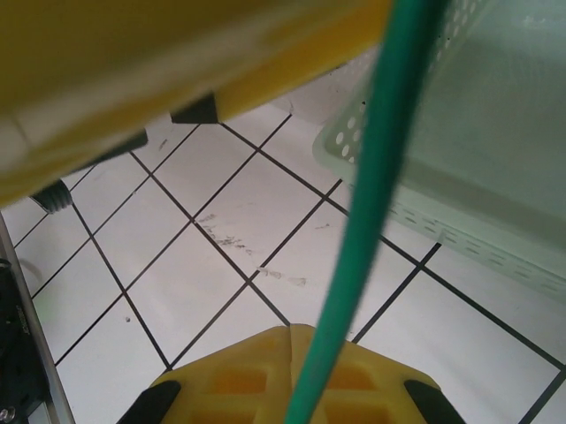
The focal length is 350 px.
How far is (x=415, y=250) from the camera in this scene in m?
0.262

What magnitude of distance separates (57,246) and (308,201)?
1.058 feet

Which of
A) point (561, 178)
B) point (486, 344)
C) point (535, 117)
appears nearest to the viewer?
point (486, 344)

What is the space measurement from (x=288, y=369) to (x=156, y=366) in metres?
0.279

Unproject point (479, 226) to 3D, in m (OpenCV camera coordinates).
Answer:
(0.099, 0.005, 0.174)

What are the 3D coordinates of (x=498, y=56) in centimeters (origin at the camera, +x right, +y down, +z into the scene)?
(18.9, -13.9, 30.3)

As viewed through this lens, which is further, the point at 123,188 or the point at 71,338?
the point at 123,188

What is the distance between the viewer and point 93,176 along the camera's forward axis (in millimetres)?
457

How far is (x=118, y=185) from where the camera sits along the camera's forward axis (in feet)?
1.406

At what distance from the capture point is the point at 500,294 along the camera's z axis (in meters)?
0.229

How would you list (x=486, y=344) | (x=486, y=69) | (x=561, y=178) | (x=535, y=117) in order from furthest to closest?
(x=486, y=69)
(x=535, y=117)
(x=561, y=178)
(x=486, y=344)

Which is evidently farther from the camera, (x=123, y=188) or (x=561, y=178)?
(x=123, y=188)

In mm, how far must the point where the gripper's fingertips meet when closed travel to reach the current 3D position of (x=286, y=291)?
196

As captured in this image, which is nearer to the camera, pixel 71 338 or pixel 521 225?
pixel 521 225

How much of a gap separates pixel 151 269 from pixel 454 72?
34.2 cm

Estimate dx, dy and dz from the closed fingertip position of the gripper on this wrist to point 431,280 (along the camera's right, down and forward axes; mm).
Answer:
(104, 12, 156)

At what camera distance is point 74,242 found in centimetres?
41.4

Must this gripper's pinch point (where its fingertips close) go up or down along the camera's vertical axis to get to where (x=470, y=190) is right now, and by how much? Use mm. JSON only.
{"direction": "up", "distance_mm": 54}

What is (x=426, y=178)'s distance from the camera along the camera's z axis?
0.281 metres

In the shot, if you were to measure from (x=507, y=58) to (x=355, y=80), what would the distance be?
0.432 feet

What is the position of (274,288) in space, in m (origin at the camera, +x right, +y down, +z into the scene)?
(-0.007, 0.061, 0.292)

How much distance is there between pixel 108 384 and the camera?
31.2cm

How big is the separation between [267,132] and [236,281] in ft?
0.528

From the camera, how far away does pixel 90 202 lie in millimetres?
435

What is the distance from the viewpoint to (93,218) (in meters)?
0.420

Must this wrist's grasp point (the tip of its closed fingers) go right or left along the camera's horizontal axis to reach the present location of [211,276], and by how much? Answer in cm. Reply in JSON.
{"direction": "left", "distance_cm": 6.7}

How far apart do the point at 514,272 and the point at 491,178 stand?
8.0 centimetres
